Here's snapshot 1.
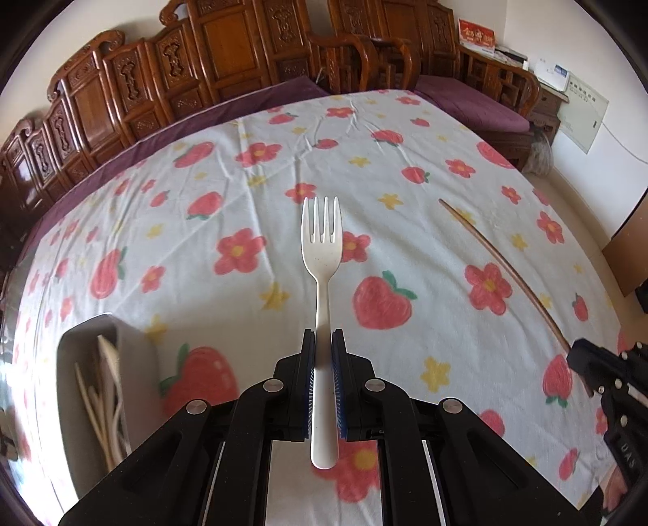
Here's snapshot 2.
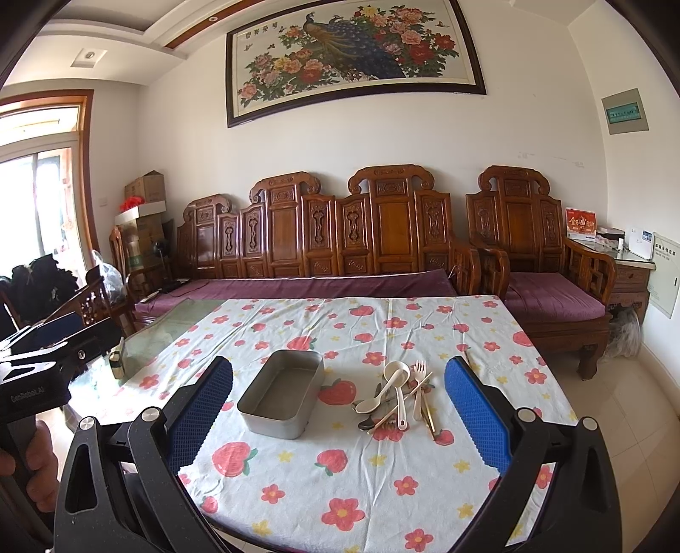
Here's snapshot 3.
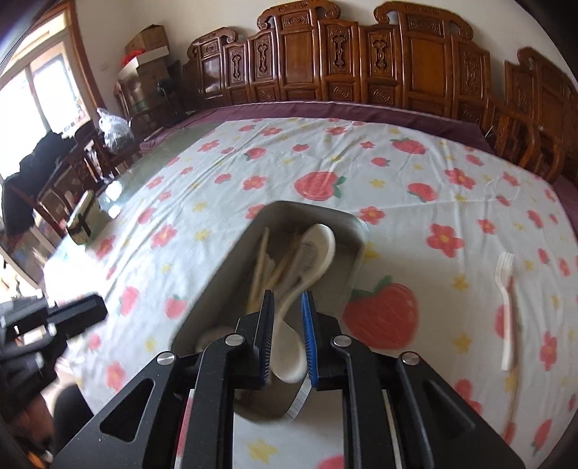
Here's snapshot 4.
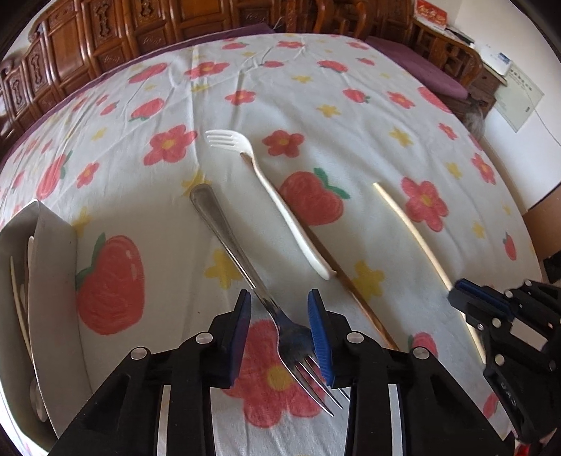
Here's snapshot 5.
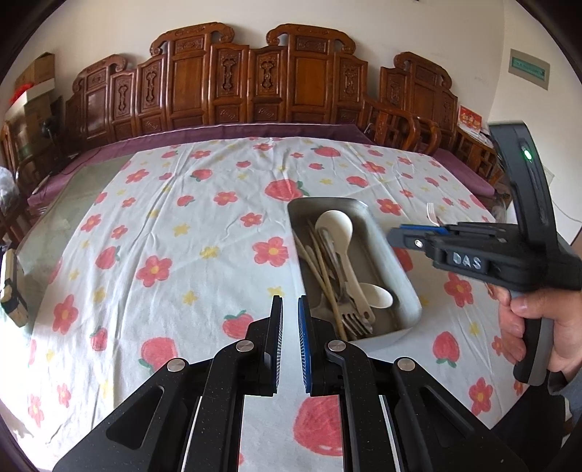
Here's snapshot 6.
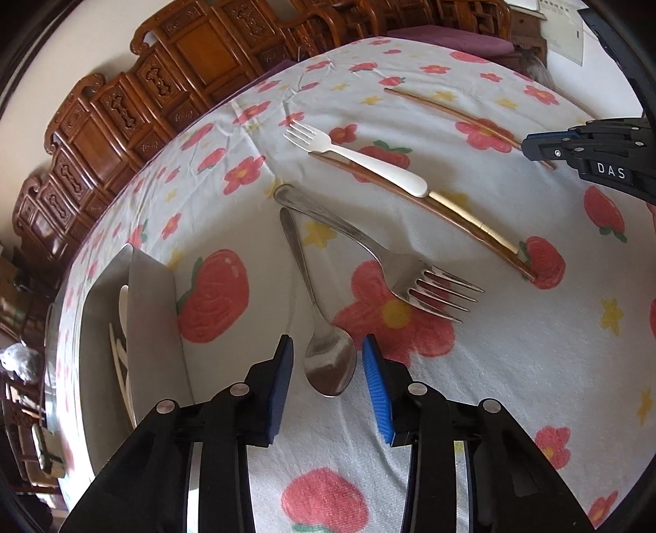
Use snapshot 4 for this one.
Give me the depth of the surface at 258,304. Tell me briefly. Around 12.7 centimetres.
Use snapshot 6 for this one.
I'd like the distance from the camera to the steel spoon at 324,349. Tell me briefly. About 13.2 centimetres from the camera.
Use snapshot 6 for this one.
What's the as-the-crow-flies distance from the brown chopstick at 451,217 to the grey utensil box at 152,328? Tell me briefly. I'd say 21.8 centimetres.
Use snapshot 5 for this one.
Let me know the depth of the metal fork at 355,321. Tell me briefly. Its depth is about 22.7 centimetres.
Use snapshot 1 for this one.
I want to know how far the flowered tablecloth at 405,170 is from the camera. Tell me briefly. Maybe 28.1 centimetres.
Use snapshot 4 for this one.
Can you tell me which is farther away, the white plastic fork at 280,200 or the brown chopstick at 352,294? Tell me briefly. That would be the white plastic fork.
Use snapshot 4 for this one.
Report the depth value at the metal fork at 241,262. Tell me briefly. Approximately 13.8 centimetres.
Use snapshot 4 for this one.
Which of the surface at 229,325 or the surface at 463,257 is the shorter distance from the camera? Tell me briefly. Should be the surface at 229,325.
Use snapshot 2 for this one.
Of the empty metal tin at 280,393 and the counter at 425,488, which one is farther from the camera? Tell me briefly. The empty metal tin is further.
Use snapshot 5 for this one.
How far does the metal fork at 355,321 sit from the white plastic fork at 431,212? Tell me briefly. About 34.7 centimetres.
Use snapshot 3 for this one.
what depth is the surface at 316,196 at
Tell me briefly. Depth: 33.0 centimetres.
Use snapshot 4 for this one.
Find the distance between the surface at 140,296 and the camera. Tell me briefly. Approximately 12.4 centimetres.
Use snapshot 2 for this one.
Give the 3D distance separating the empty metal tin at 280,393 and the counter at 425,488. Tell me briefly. ~34.6 centimetres
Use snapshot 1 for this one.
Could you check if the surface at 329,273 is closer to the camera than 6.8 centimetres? no
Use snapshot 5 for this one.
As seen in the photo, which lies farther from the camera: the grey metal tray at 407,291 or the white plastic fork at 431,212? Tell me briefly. The white plastic fork is further away.
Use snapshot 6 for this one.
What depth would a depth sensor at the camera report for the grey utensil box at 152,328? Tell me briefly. Depth: 14.8 centimetres.
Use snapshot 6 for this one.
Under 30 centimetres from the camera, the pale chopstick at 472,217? yes
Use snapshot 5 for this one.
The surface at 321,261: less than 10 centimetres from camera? no
